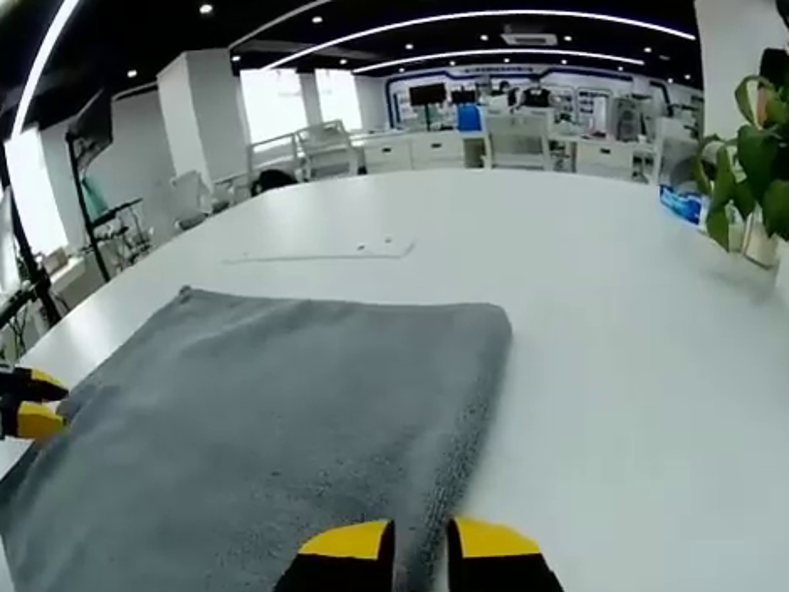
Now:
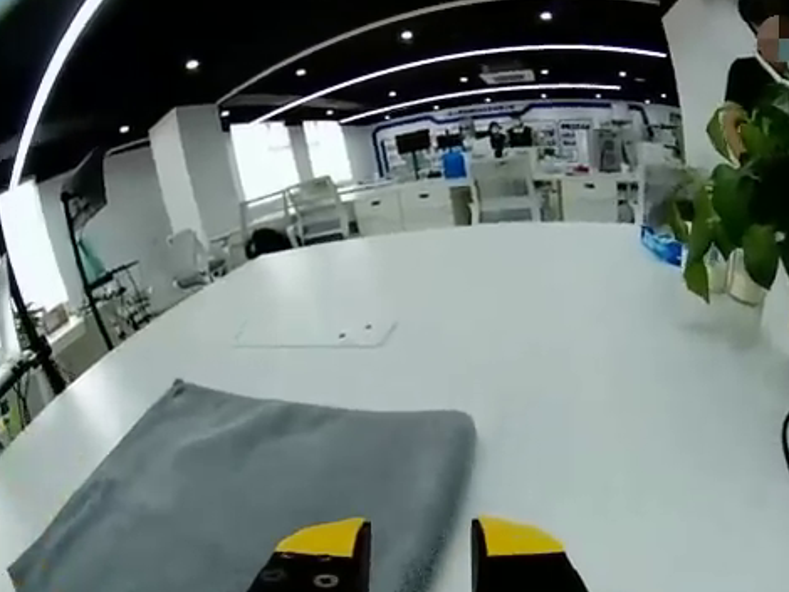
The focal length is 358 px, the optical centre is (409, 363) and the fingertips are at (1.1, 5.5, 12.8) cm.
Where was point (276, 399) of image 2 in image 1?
[291, 299]
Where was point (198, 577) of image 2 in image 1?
[201, 478]
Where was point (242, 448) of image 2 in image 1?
[253, 344]
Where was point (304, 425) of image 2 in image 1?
[323, 319]
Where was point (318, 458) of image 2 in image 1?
[337, 349]
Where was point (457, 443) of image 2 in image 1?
[490, 332]
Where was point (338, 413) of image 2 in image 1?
[359, 307]
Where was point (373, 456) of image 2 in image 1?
[399, 345]
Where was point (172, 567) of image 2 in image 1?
[171, 470]
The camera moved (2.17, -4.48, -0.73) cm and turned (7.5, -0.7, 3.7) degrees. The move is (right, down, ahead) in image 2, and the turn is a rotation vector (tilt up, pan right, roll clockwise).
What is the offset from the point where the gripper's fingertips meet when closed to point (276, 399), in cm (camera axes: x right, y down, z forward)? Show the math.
Match in image 1: (291, 299)
Lens distortion: too large to triangulate
Depth by eye ≈ 33.4 cm
Right of the camera ≈ -13.2 cm
Down from the camera ≈ 3.6 cm
From the fingertips = (right, down, depth) − fingertips = (-13.2, 3.6, 33.4) − (1.1, 5.5, 12.8) = (-14.3, -1.9, 20.6) cm
Between the fingers? no
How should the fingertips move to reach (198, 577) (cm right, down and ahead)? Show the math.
Match in image 1: (201, 478)
Lens distortion: too large to triangulate
Depth by eye ≈ 17.0 cm
Right of the camera ≈ -13.7 cm
Down from the camera ≈ 13.9 cm
From the fingertips = (right, down, depth) − fingertips = (-13.7, 13.9, 17.0) − (1.1, 5.5, 12.8) = (-14.8, 8.4, 4.2) cm
Between the fingers? no
